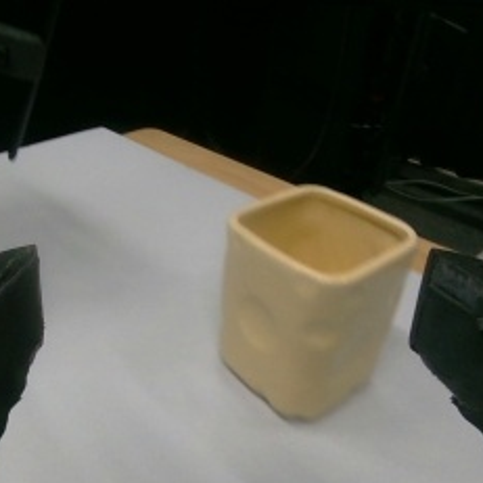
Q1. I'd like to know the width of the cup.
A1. Approximately 9.6 centimeters

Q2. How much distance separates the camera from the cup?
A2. Approximately 30.0 centimeters

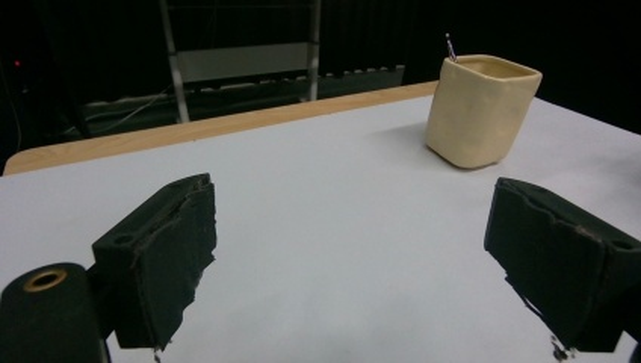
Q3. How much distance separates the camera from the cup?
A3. Approximately 32.5 centimeters

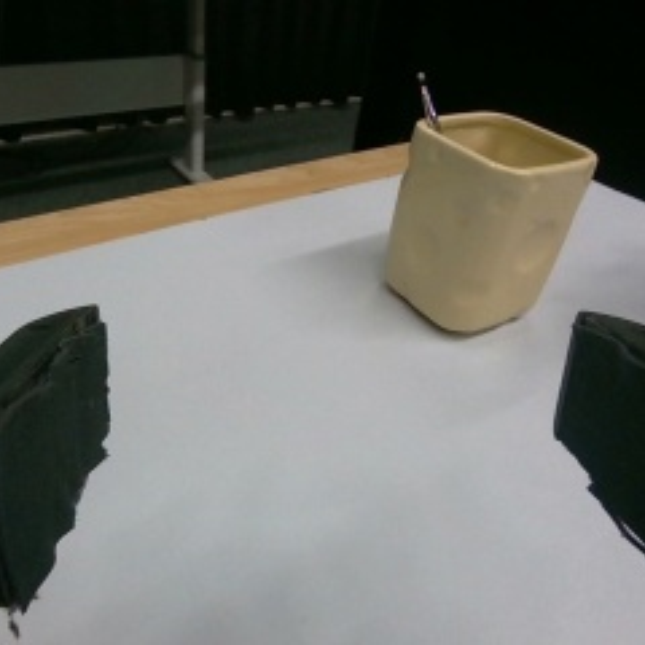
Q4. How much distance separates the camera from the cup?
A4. Approximately 29.4 centimeters

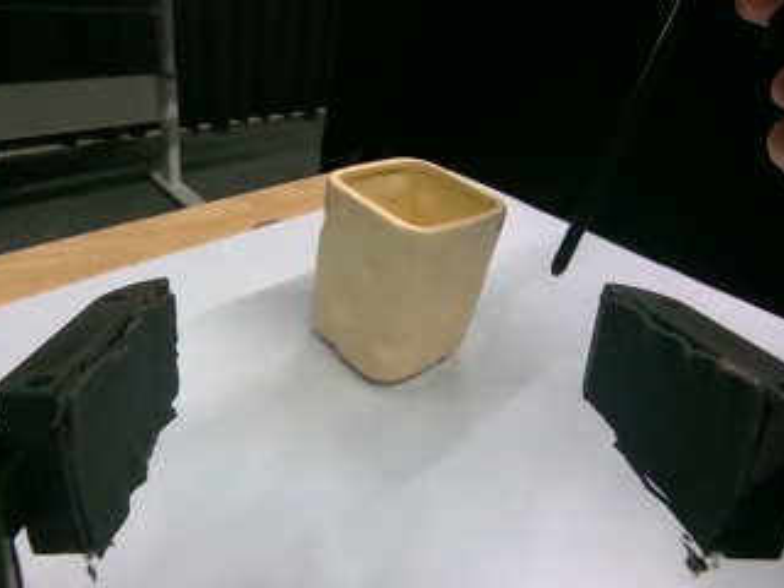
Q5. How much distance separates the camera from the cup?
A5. Approximately 27.2 centimeters

